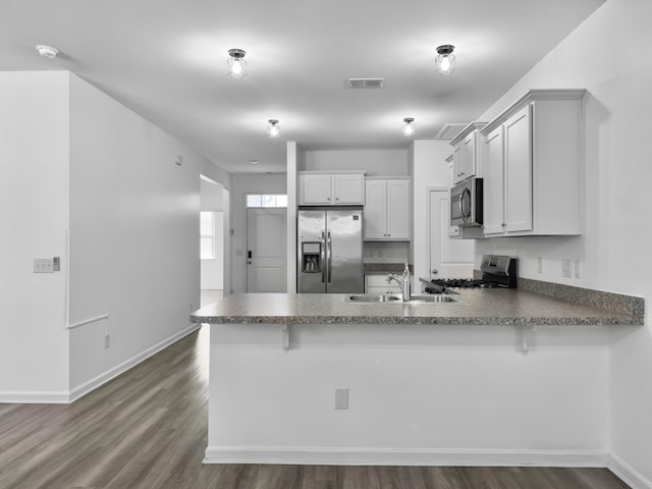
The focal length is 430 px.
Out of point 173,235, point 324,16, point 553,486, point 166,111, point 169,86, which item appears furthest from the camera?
point 173,235

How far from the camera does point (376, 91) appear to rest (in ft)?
12.9

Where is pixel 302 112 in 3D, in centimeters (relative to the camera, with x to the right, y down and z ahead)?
(-26, -141, 458)

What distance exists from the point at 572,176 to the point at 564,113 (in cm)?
39

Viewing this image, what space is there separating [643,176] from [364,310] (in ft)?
5.11

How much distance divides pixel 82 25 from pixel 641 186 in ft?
11.2

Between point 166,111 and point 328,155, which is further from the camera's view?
point 328,155

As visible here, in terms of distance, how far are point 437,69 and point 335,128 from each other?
2195 mm

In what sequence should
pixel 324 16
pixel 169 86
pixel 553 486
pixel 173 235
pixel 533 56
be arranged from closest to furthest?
pixel 553 486
pixel 324 16
pixel 533 56
pixel 169 86
pixel 173 235

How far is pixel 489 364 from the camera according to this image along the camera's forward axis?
2.41m

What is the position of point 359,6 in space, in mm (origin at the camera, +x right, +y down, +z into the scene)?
(198, -1420, 2561)

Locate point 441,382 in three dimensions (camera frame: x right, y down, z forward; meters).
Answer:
(0.65, 0.78, 2.42)

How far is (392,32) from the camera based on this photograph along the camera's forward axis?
286cm

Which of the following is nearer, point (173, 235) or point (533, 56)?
point (533, 56)

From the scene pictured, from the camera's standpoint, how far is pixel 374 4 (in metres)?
2.54

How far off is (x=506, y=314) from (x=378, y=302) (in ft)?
2.74

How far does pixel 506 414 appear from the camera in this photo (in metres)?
2.40

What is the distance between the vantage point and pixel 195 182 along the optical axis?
20.9 feet

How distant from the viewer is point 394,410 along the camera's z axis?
7.96 feet

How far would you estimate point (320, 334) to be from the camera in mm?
2455

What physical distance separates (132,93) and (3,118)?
1.03 metres

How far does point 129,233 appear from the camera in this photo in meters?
4.41
